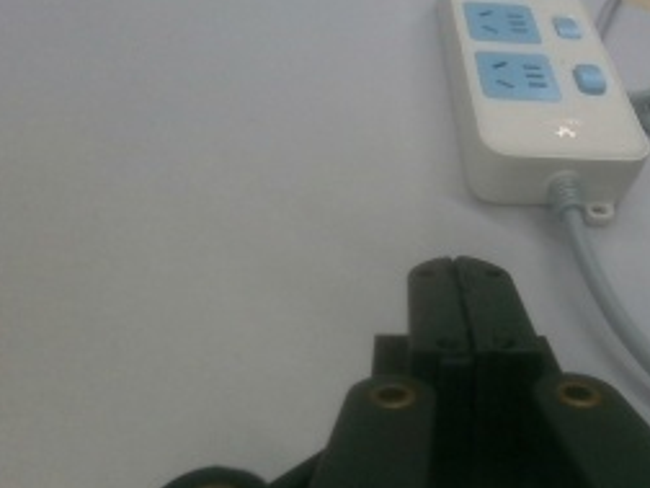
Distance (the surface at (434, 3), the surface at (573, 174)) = 0.168 m
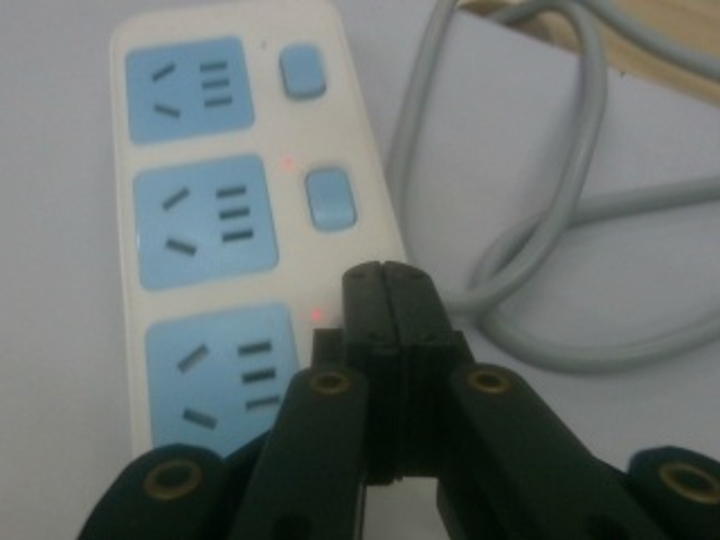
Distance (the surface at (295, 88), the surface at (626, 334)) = 0.125 m
